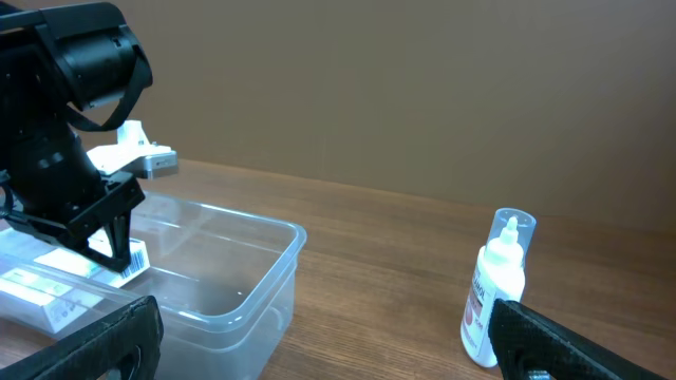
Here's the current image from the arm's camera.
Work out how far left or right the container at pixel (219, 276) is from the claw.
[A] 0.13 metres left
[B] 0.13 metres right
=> A
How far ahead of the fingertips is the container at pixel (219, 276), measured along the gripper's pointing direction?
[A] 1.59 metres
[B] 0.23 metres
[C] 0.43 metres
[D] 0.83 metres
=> B
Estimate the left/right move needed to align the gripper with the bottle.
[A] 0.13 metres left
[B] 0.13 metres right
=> B
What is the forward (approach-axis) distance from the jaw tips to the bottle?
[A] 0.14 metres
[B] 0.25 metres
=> A
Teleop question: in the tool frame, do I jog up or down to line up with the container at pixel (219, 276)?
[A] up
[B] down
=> B
